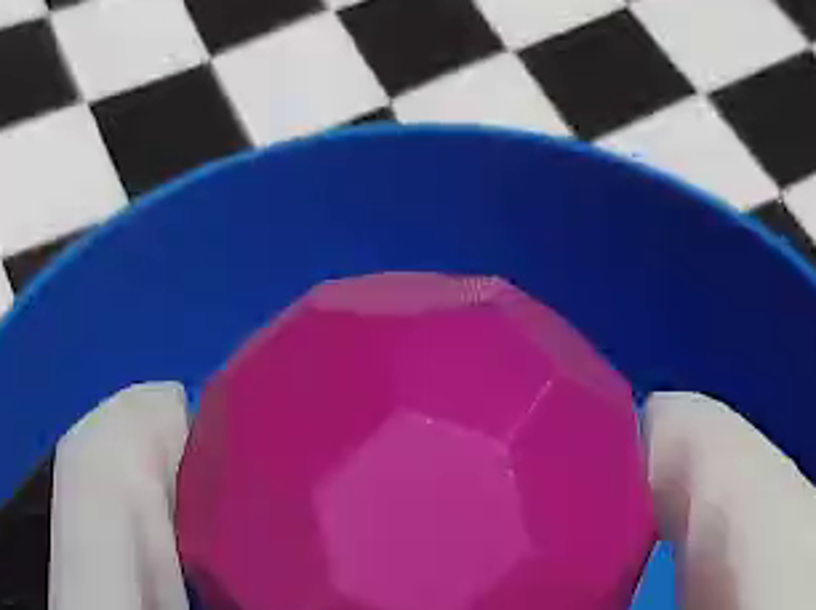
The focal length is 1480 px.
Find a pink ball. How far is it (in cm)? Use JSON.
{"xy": [414, 502], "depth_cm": 10.0}
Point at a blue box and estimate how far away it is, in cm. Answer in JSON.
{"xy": [348, 238], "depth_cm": 16.8}
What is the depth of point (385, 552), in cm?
9.9
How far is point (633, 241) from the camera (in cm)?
16.1
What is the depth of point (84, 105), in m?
0.206
